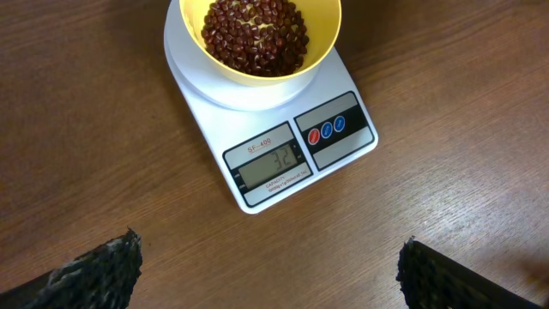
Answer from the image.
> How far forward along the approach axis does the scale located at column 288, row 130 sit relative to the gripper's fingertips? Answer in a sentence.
The fingertips would draw even with the scale located at column 288, row 130 after a forward move of 6.7 in.
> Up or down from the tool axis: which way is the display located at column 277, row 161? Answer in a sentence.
For pointing at the display located at column 277, row 161, the required vertical shift in the end effector's frame is down.
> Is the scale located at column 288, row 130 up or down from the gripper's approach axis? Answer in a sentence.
In the gripper's frame, the vertical direction toward the scale located at column 288, row 130 is down.
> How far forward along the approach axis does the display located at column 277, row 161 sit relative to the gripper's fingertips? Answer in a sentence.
The fingertips would draw even with the display located at column 277, row 161 after a forward move of 6.1 in.
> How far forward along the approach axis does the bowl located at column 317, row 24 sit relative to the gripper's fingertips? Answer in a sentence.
The fingertips would draw even with the bowl located at column 317, row 24 after a forward move of 7.5 in.
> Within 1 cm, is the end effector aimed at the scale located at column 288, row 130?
Nope.
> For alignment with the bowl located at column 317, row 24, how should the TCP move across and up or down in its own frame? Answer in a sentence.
The sideways and vertical offset from the gripper's axis to the bowl located at column 317, row 24 is 1.5 in right and 2.7 in up.
